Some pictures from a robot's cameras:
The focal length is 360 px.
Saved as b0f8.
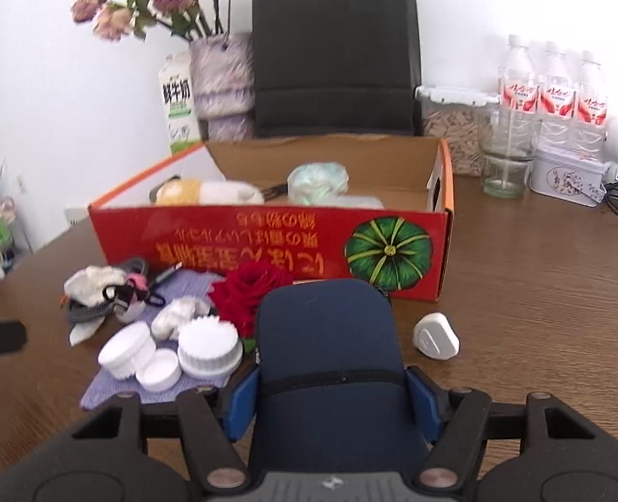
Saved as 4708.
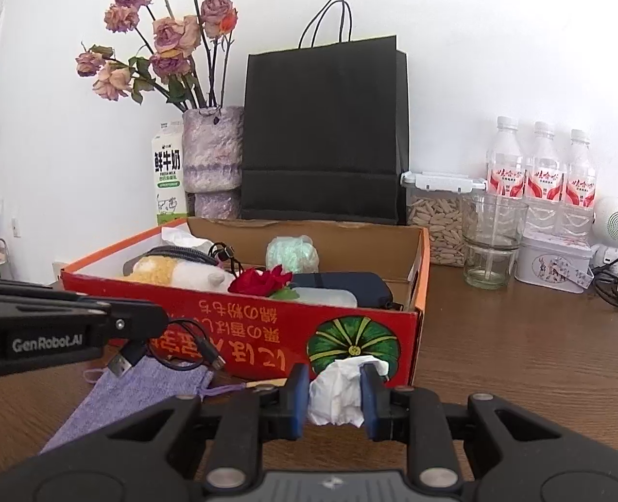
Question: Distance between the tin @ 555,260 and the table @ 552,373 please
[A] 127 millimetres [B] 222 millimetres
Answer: B

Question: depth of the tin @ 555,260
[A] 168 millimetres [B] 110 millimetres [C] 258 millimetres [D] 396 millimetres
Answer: D

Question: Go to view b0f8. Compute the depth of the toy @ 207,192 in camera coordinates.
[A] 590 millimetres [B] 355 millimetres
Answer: B

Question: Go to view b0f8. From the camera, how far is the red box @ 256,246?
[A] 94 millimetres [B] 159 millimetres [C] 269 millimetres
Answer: C

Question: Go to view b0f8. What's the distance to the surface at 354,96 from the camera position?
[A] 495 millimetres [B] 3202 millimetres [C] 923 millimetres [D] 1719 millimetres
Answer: A

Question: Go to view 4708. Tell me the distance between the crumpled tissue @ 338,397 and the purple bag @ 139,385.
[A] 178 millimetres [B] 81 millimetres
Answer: A

